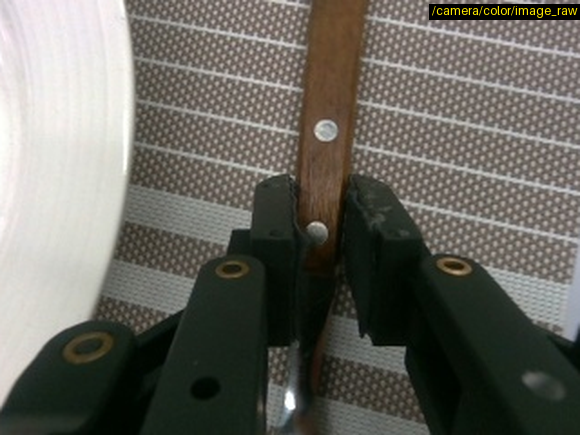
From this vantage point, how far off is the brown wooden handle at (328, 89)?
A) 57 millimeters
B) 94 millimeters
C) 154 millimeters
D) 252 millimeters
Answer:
B
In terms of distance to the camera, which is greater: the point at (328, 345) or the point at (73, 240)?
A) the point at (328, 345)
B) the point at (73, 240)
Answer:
A
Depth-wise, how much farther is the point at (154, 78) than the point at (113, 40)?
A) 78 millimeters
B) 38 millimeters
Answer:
B
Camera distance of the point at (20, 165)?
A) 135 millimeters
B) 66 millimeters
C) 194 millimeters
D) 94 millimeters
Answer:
D
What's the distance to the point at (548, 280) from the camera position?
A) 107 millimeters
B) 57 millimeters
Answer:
A
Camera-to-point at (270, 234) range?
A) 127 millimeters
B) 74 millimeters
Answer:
B
